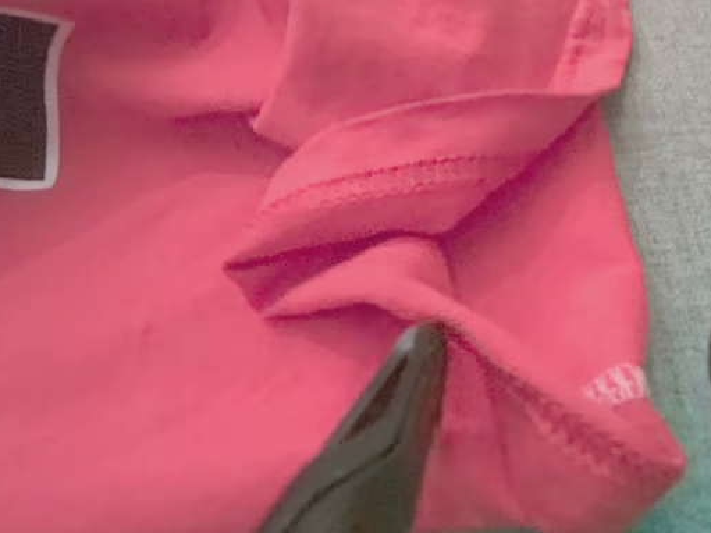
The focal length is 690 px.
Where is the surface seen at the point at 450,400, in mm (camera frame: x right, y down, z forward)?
(15, 21, 110)

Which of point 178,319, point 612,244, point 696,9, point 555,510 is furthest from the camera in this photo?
point 696,9

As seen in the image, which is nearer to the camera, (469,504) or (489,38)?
(469,504)

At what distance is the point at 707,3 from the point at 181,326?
0.530 feet

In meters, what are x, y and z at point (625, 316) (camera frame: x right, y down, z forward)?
(0.043, 0.008, 0.107)

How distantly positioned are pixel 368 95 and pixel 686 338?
78 mm

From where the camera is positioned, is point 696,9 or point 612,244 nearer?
point 612,244

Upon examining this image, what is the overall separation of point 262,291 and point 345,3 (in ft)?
0.197

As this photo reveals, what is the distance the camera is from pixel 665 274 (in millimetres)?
123

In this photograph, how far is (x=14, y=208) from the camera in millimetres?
174

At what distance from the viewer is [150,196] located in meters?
0.168

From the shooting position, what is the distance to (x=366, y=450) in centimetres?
8.5

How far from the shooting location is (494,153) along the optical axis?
13.0 centimetres

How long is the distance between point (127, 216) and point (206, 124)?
0.087ft

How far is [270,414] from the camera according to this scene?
121mm

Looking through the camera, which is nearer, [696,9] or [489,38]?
[489,38]

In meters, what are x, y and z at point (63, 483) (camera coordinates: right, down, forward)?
(-0.044, 0.034, 0.122)

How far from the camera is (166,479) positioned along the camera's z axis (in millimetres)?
117

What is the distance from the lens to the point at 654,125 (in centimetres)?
15.0

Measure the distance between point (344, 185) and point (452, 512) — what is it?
60mm

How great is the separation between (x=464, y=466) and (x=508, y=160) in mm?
60

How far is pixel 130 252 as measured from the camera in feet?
0.516

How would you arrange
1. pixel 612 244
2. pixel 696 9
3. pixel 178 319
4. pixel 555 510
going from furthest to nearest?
pixel 696 9 > pixel 178 319 > pixel 612 244 > pixel 555 510
